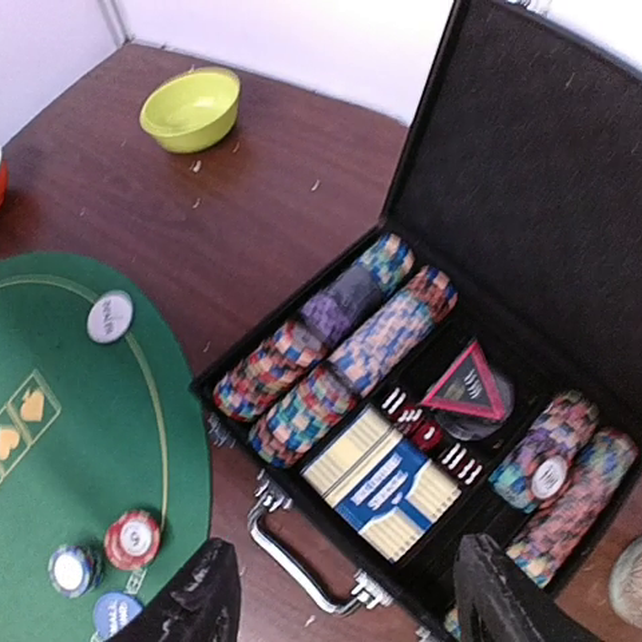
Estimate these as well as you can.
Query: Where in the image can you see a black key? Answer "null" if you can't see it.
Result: null
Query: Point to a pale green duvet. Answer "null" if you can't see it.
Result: null
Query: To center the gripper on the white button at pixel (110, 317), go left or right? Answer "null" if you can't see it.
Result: left
